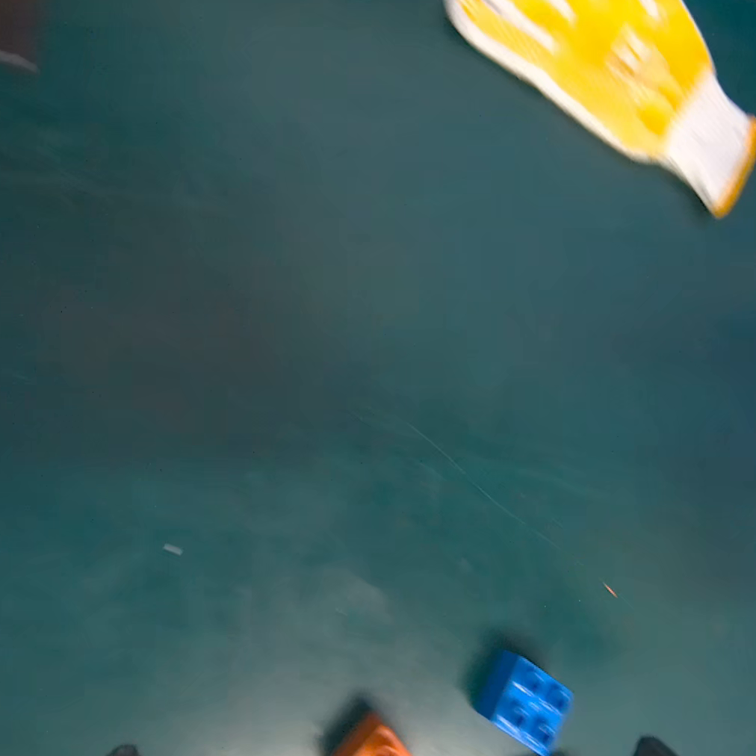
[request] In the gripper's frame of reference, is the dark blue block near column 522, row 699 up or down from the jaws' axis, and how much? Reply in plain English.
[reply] Move the gripper 11.2 cm down.
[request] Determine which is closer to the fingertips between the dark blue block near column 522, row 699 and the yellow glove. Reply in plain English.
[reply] The dark blue block is nearest.
